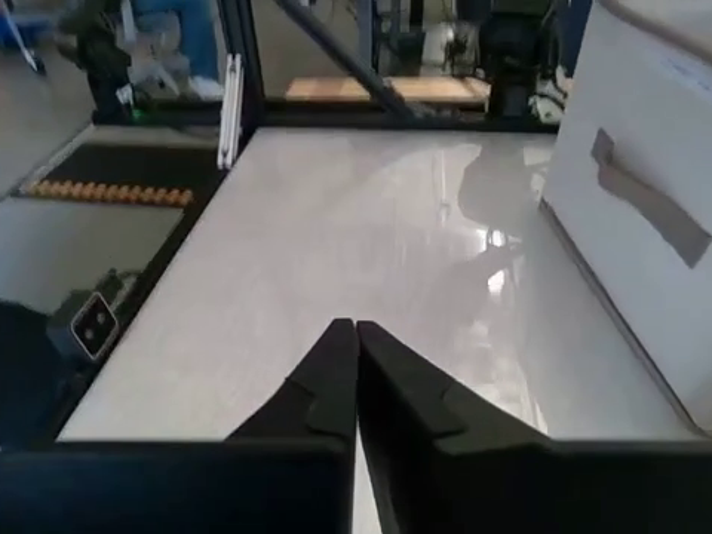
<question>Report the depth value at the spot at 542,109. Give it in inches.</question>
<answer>The camera is 26.7 in from the spot at 542,109.</answer>
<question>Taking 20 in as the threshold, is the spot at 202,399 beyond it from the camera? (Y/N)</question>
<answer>N</answer>
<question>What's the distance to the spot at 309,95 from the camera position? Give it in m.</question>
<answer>That's 0.791 m.</answer>
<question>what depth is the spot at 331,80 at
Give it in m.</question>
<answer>The camera is 0.841 m from the spot at 331,80.</answer>
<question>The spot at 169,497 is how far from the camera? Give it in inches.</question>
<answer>Around 1.3 in.</answer>
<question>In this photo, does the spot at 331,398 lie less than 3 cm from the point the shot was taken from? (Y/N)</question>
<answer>N</answer>
